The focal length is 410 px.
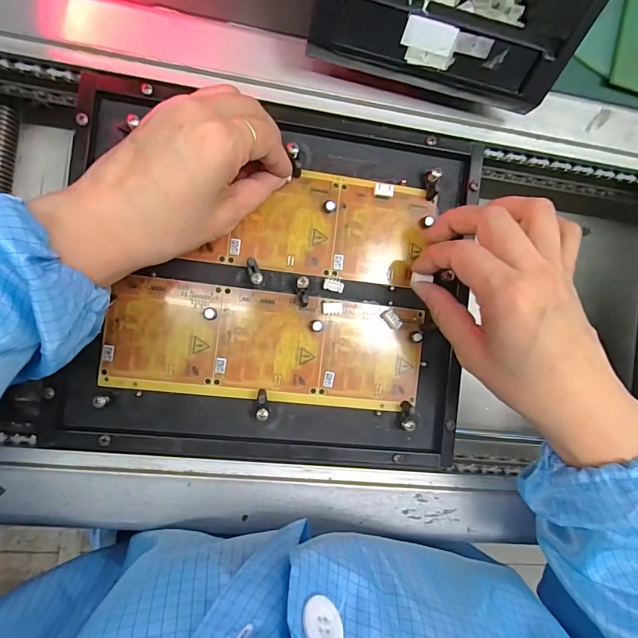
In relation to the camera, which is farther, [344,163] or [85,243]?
[344,163]

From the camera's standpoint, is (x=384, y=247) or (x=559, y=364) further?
(x=384, y=247)

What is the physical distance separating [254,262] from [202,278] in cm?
3.8

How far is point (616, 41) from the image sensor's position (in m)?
0.30

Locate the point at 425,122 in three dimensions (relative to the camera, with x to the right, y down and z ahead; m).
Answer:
(0.075, -0.139, 0.288)

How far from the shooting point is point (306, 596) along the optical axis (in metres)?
0.16

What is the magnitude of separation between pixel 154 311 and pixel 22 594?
0.16 m

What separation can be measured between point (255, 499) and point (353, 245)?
18.5 cm

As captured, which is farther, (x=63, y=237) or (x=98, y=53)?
(x=98, y=53)

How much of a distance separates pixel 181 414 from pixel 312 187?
0.583 ft

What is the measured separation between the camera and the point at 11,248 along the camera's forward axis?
0.511 feet

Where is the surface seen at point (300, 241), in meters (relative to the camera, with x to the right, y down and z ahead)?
(-0.013, -0.054, 0.282)

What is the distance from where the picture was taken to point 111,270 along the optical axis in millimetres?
201

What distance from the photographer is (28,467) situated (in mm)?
254

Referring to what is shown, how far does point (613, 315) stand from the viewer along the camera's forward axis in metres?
0.42

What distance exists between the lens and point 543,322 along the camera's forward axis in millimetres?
204

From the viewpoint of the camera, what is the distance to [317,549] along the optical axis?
0.19 m

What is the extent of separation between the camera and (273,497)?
273 mm

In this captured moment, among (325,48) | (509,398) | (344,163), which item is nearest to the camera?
(509,398)

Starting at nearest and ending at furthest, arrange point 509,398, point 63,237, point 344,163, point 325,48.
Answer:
1. point 63,237
2. point 509,398
3. point 325,48
4. point 344,163

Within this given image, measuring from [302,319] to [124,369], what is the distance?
121 millimetres

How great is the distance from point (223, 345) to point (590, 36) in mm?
353

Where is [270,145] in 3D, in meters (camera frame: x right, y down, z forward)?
(-0.027, -0.094, 0.223)
